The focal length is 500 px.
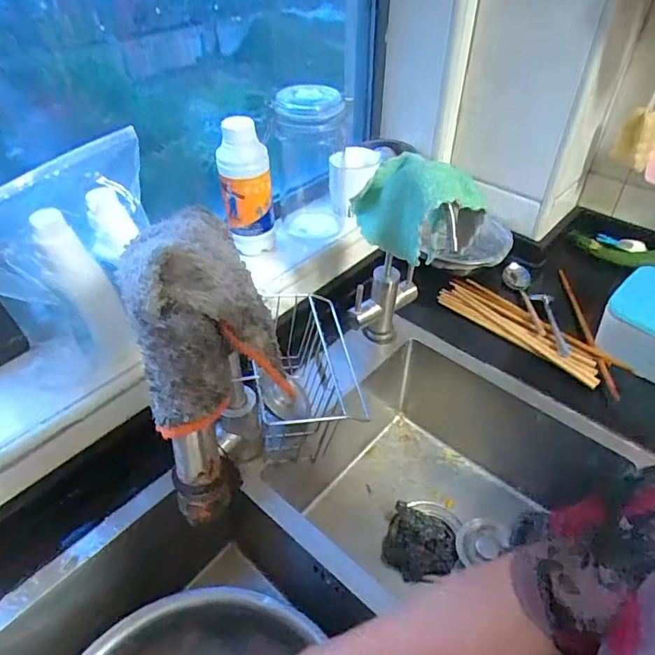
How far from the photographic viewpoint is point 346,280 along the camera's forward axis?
81.1cm

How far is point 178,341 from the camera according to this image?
249mm

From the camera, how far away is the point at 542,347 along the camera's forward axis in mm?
708

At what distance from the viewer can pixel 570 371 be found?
683 millimetres

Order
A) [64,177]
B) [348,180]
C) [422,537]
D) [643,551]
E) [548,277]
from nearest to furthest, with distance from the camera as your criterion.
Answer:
[643,551] → [64,177] → [422,537] → [348,180] → [548,277]

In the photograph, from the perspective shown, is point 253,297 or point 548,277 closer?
point 253,297

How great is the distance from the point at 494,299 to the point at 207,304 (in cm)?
61.2

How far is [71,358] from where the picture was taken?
55.9 centimetres

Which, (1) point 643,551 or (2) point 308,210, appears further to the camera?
(2) point 308,210

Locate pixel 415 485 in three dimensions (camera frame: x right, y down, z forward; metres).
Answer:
(0.134, 0.241, 0.767)

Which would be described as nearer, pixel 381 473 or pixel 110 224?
pixel 110 224

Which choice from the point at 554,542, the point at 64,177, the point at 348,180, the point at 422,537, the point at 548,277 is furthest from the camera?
the point at 548,277

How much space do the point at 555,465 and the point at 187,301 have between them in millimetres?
589

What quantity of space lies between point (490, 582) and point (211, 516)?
0.751 feet

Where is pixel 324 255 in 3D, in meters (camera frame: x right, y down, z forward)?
(-0.005, -0.104, 0.726)

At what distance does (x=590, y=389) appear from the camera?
666 mm

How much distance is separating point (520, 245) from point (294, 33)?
0.686m

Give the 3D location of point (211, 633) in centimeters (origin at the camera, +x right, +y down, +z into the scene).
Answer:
(-12.9, 34.1, 56.0)

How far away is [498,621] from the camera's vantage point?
36.4cm

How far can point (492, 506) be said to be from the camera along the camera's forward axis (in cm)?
72.4

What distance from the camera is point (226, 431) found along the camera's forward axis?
55.5 cm

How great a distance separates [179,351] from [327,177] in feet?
1.949

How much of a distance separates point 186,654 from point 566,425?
0.514m
